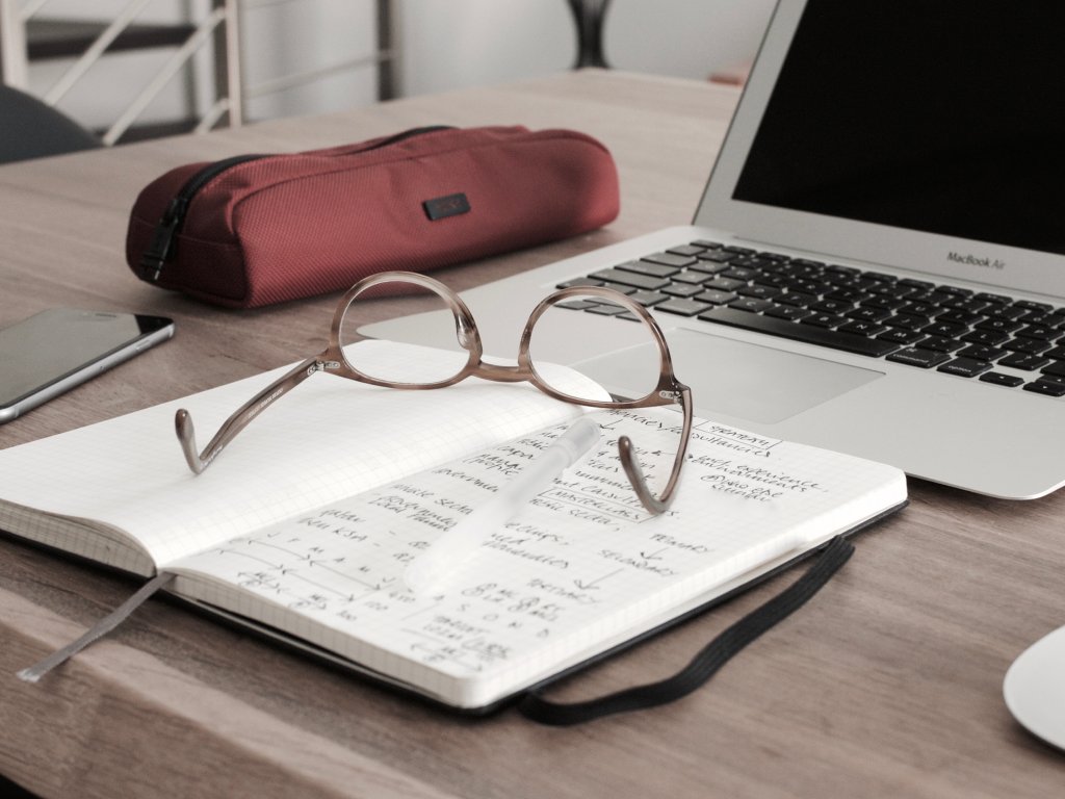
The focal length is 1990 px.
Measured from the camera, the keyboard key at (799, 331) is 739 mm away.
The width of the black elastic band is 7 mm.
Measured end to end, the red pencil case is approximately 205 mm.
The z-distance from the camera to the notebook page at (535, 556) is 529 mm.
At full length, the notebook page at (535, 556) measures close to 193 mm.
